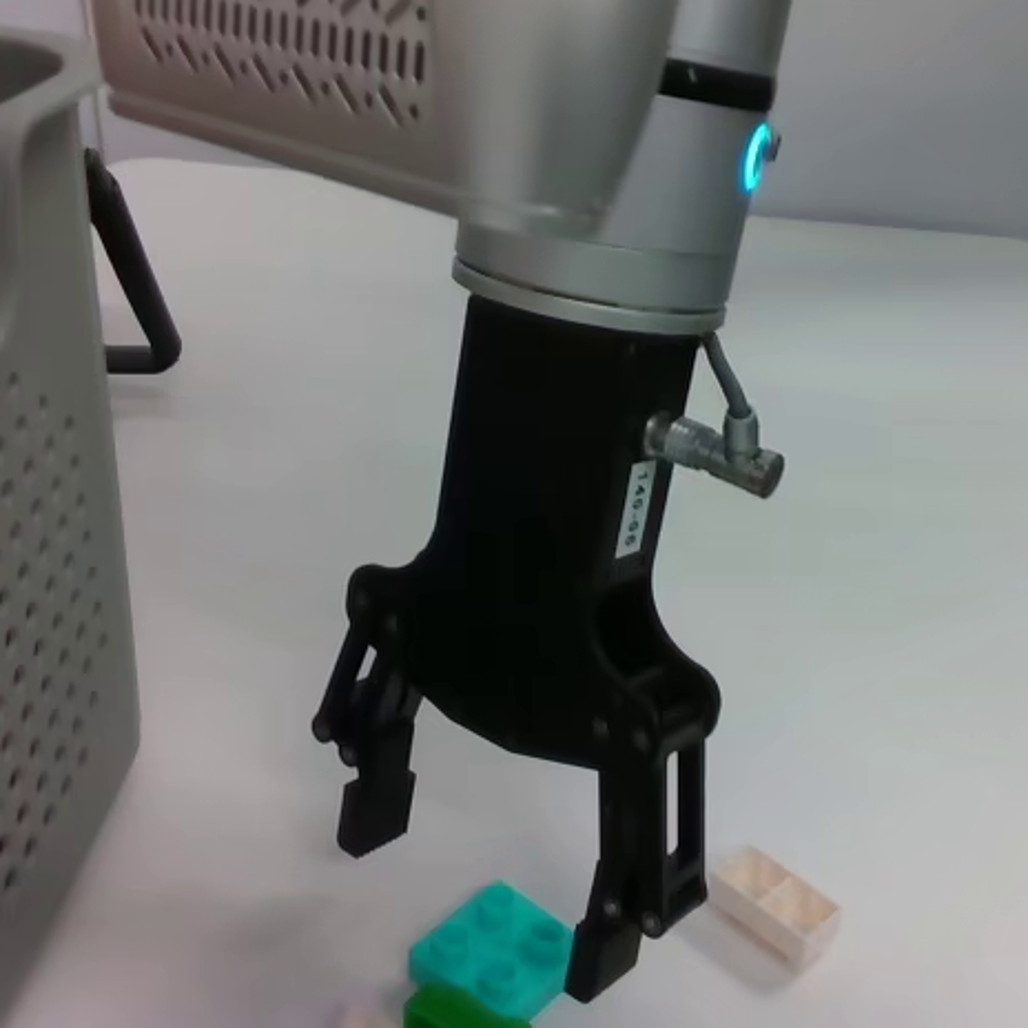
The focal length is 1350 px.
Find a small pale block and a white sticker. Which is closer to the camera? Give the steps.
Small pale block: at (772, 905), depth ≈ 33.4 cm
White sticker: at (643, 473), depth ≈ 24.7 cm
Compare the depths: 24.7 < 33.4
Answer: white sticker
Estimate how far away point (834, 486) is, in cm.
54.1
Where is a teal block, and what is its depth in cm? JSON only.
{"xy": [501, 949], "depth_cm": 32.0}
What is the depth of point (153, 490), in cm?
50.4
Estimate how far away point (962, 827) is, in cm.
37.8
